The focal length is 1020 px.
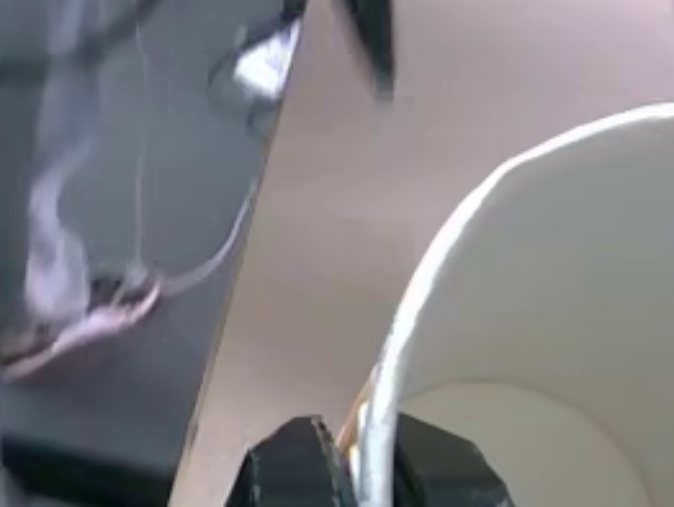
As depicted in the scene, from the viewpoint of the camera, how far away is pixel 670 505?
0.484ft

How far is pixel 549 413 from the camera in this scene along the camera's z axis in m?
0.147

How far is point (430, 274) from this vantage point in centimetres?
8.6

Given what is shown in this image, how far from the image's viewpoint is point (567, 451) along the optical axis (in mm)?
147

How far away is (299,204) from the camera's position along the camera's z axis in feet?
1.422

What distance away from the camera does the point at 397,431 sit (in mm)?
81

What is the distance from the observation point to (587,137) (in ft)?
0.305
